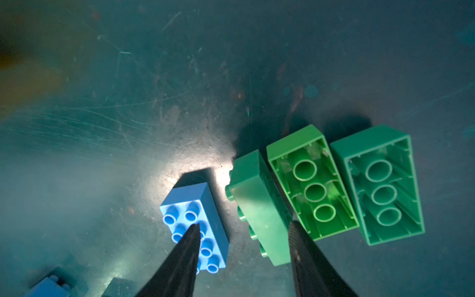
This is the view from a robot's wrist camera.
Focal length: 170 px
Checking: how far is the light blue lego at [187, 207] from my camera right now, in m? around 0.115 meters
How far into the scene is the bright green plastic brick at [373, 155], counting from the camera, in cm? around 9.0 centimeters
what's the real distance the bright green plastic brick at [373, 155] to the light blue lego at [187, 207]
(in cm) around 11.6 centimeters
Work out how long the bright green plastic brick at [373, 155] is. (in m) around 0.066 meters
